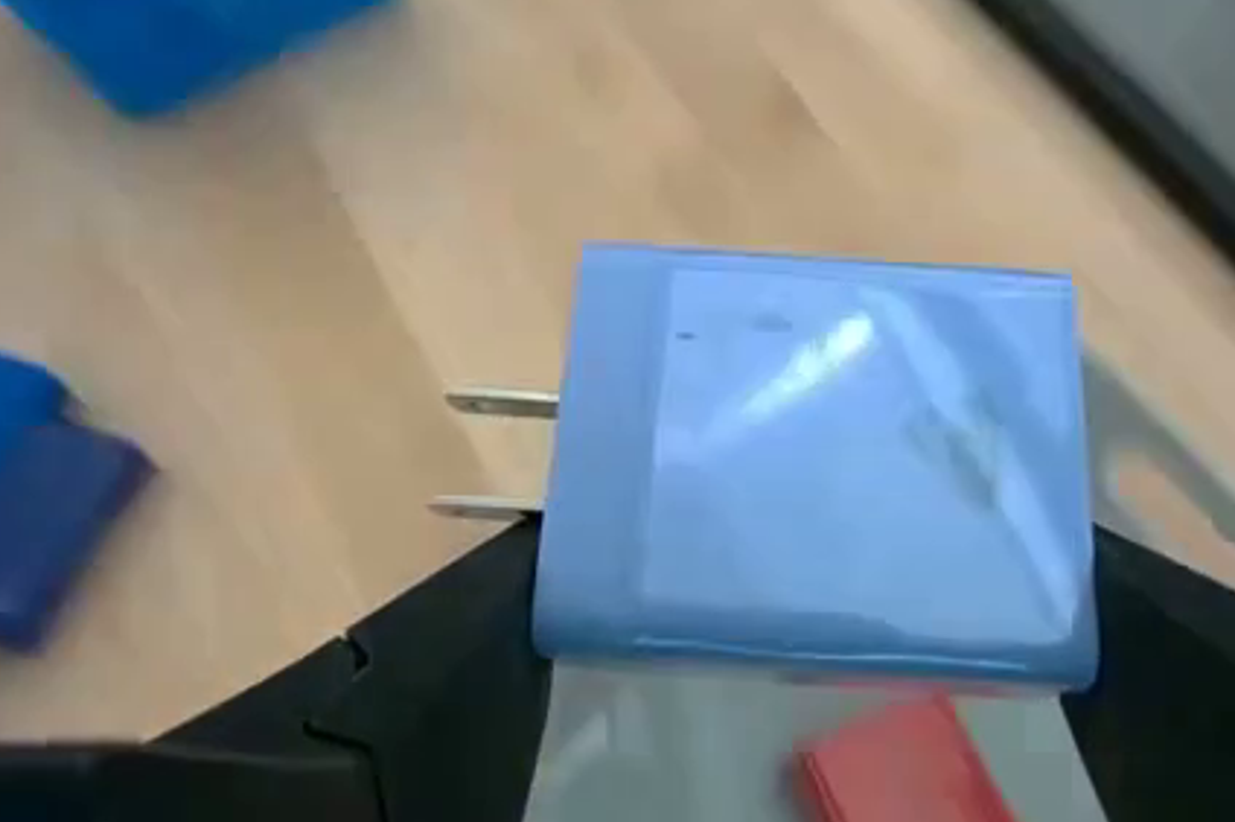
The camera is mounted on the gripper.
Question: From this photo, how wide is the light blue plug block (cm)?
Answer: 5.4cm

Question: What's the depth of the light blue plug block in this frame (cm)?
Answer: 9.5cm

